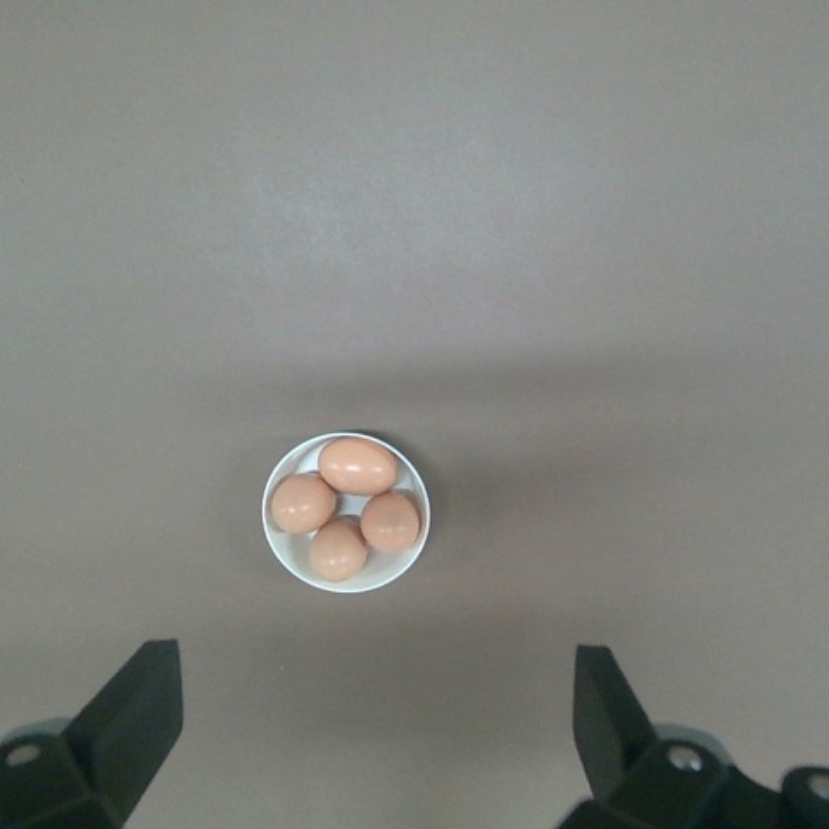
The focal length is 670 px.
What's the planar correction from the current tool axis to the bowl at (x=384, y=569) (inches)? 0.7 to the left and 3.4 down
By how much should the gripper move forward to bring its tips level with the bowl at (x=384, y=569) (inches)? 12.3
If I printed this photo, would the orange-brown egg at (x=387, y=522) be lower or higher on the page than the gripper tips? Higher
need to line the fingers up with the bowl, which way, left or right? left
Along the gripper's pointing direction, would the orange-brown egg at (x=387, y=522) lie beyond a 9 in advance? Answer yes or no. Yes
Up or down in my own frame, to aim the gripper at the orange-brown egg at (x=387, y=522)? down
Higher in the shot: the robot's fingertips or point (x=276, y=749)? The robot's fingertips
